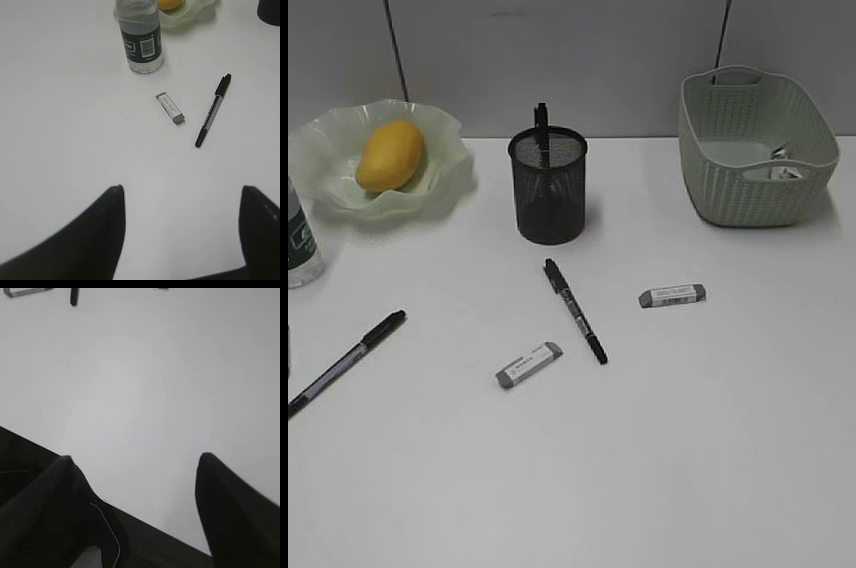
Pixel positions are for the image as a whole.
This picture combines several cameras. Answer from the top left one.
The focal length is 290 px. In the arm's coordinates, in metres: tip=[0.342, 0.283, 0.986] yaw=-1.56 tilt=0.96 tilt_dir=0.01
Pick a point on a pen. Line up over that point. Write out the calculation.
Pen: at (214, 109)
Going straight down, the gripper lands at: (177, 277)
Offset right in the image ≈ 0.052 m
Offset up in the image ≈ 0.214 m
Image right, in the arm's axes = (cos(yaw), sin(yaw)) = (cos(-1.56), sin(-1.56)) = (0.011, -1.000)
Image up, in the arm's axes = (-sin(yaw), cos(yaw)) = (1.000, 0.011)
Move = offset right × image right + offset up × image up = 0.052 × (0.011, -1.000) + 0.214 × (1.000, 0.011) = (0.215, -0.050) m
Goal = tip + move = (0.342, 0.283) + (0.215, -0.050) = (0.557, 0.233) m
Length of the move = √(0.215² + (-0.050)²) = 0.221 m
Lined up already (within 0.02 m)? 0.221 ≥ 0.02, so no
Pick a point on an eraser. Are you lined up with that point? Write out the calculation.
Eraser: at (170, 107)
Going straight down, the gripper lands at: (177, 277)
Offset right in the image ≈ -0.012 m
Offset up in the image ≈ 0.217 m
Image right, in the arm's axes = (cos(yaw), sin(yaw)) = (cos(-1.56), sin(-1.56)) = (0.011, -1.000)
Image up, in the arm's axes = (-sin(yaw), cos(yaw)) = (1.000, 0.011)
Move = offset right × image right + offset up × image up = -0.012 × (0.011, -1.000) + 0.217 × (1.000, 0.011) = (0.217, 0.014) m
Goal = tip + move = (0.342, 0.283) + (0.217, 0.014) = (0.559, 0.297) m
Length of the move = √(0.217² + 0.014²) = 0.217 m
Lined up (within 0.02 m)? 0.217 ≥ 0.02, so no
